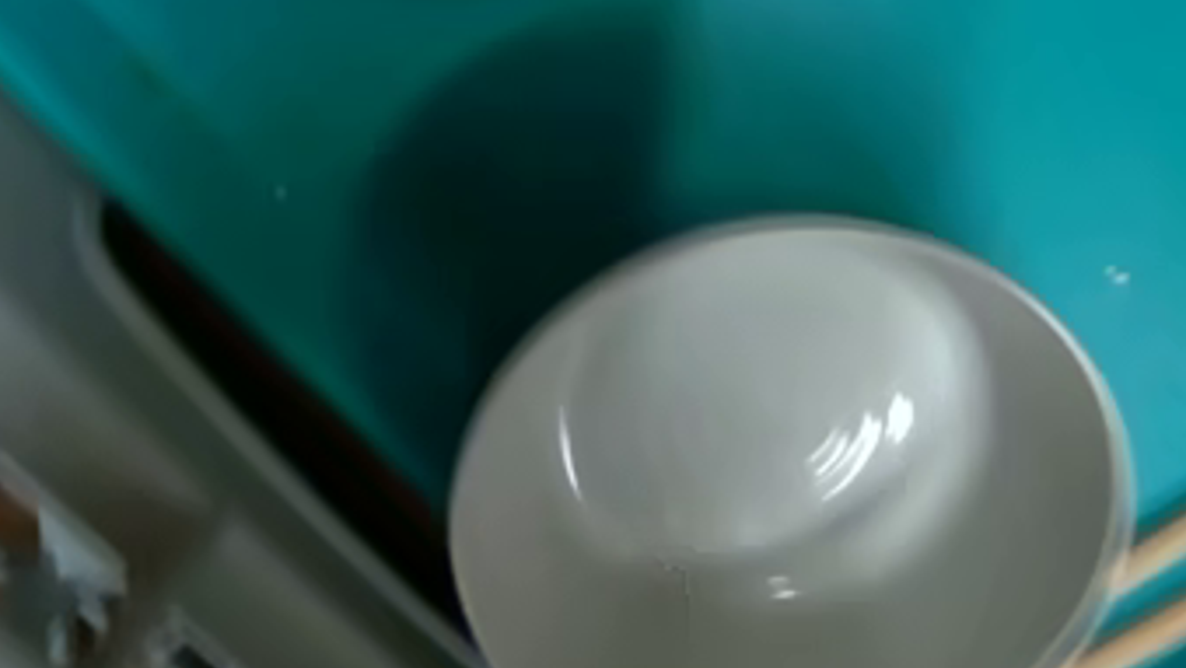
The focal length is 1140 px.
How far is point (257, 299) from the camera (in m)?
0.21
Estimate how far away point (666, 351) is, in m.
0.23
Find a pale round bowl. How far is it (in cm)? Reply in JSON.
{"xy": [792, 487], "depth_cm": 24.8}
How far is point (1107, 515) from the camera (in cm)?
20.4
